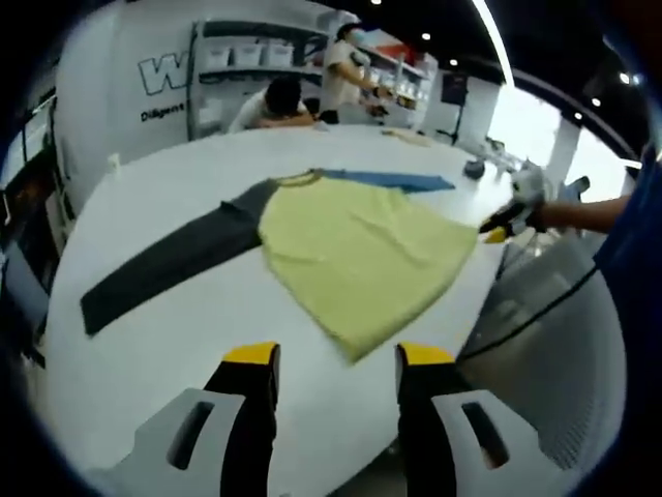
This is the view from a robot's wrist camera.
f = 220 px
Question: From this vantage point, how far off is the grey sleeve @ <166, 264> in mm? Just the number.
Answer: 228

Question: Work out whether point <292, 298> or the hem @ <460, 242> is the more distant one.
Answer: hem @ <460, 242>

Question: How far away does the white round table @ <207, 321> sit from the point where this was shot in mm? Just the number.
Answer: 188

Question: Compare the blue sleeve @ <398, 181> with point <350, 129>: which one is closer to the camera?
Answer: blue sleeve @ <398, 181>

